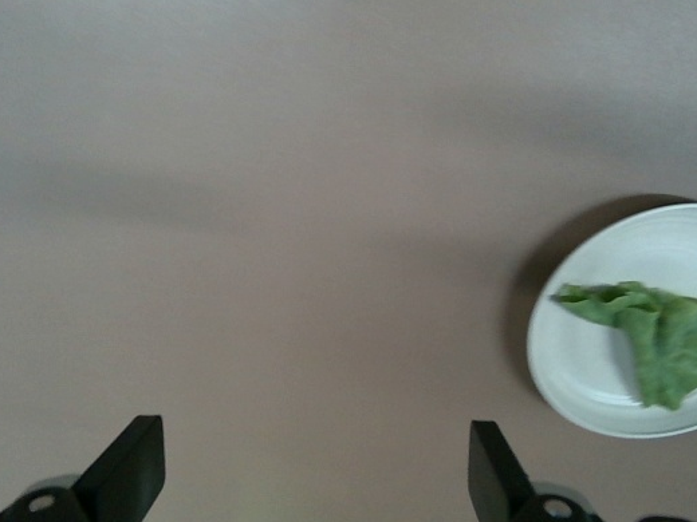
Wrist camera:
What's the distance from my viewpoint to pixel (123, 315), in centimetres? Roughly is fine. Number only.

42

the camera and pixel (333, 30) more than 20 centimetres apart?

Yes.

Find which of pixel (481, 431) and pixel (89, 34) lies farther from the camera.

pixel (89, 34)

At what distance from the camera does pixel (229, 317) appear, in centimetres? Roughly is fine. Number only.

42

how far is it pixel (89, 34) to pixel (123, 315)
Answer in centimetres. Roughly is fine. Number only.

21

